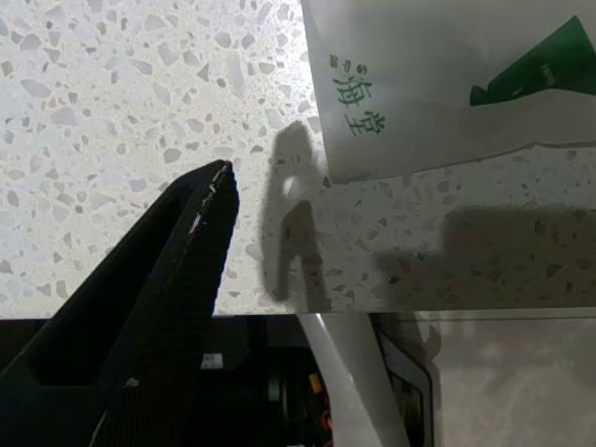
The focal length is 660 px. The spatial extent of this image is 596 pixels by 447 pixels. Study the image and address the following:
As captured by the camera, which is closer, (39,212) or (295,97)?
(295,97)

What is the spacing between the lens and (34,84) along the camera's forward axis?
0.187 m

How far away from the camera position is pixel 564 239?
0.172 meters

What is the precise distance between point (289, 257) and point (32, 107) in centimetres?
7.9

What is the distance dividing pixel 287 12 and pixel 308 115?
0.087ft

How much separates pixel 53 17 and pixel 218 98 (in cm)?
4.7

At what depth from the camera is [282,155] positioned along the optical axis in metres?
0.180

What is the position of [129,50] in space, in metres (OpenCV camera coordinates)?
(-0.043, -0.046, 0.180)

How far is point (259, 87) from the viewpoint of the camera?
0.578ft

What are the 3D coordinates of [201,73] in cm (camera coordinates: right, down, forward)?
(-2.5, -4.0, 17.8)

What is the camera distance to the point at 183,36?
0.176 metres

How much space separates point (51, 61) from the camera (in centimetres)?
18.4

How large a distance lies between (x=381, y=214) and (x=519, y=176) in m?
0.039

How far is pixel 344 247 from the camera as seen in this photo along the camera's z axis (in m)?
0.184

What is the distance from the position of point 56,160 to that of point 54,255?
0.028 metres

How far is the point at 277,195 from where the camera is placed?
0.602 feet

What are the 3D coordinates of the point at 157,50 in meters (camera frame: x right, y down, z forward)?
(-0.036, -0.046, 0.178)

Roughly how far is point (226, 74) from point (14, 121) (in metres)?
0.060

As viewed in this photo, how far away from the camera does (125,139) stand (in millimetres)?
187
